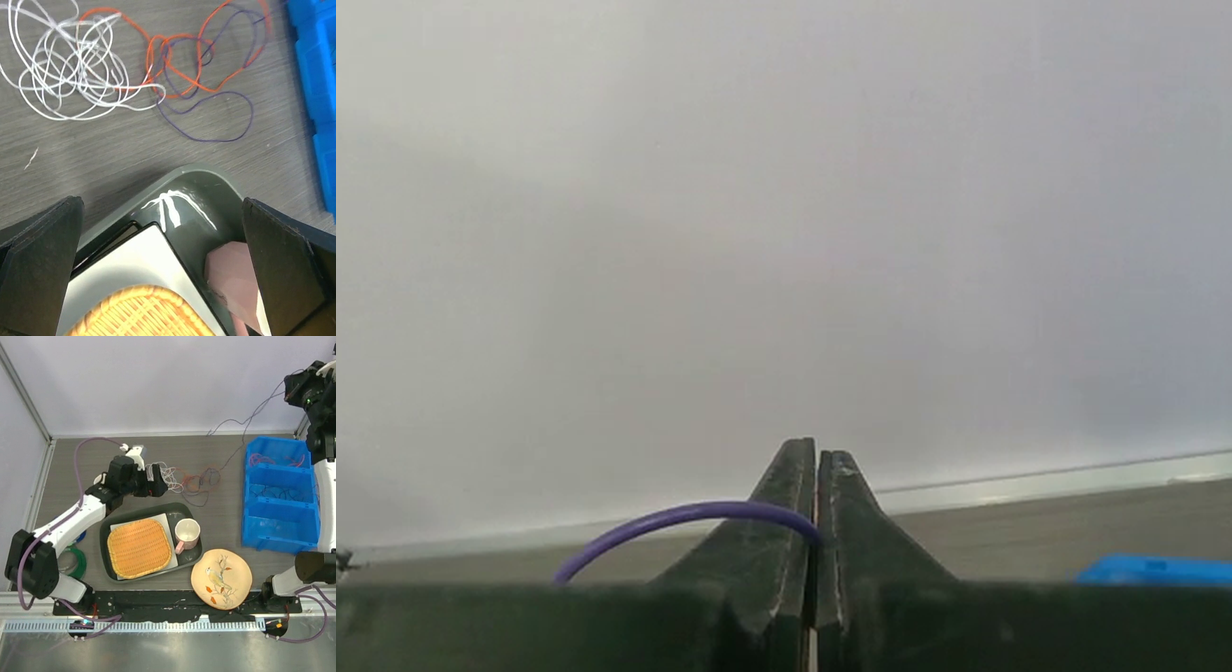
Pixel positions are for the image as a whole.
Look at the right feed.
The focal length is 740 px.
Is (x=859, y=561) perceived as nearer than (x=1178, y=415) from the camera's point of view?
Yes

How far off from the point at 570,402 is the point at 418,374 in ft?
0.455

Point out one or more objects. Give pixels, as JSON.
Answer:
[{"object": "purple cable", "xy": [686, 514]}]

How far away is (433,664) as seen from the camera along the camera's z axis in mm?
32

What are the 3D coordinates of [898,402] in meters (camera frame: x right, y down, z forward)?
(0.099, 0.058, 0.640)

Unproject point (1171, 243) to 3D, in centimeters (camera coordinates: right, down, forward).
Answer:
(26.3, -6.3, 48.9)

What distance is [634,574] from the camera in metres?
0.773

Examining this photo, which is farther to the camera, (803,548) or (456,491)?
(456,491)

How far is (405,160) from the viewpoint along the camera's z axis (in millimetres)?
524

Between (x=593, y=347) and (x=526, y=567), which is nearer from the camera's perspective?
(x=593, y=347)

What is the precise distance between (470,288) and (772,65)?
317 millimetres

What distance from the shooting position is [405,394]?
2.357 ft

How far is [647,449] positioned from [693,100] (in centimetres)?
38.3

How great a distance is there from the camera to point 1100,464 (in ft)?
2.186

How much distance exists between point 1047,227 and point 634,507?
54.5 centimetres

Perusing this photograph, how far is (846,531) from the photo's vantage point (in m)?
0.095

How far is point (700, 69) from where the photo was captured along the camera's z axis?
1.471 ft

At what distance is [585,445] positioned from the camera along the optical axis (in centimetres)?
74.5
